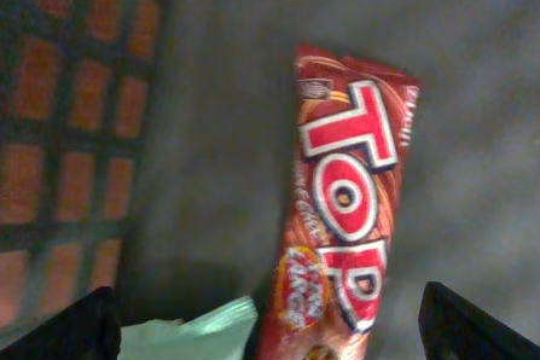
Input: If the wrapper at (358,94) were pushed straight away from the teal packet at (175,353), which way would it move from the camera's view, right or left?
A. right
B. left
Output: A
Input: After mirroring the image top-to-bottom, is the wrapper on the left or right side?
A. right
B. left
Output: A
